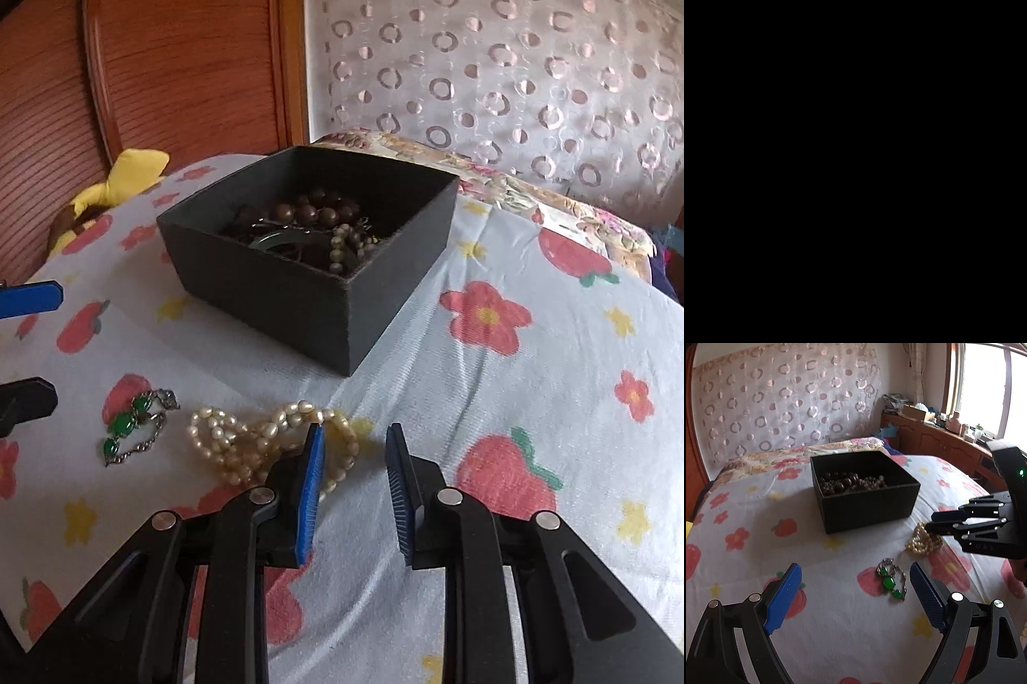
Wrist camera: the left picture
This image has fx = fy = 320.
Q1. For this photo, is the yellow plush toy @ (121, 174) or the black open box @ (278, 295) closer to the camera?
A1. the black open box

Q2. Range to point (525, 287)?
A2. 18.8 cm

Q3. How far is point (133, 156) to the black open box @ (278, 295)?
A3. 63.2 cm

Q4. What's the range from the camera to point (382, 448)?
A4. 12.6 cm

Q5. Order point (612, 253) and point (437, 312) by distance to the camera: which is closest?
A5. point (437, 312)

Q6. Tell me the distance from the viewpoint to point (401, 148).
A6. 109.2 cm

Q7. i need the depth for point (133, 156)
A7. 47.1 cm

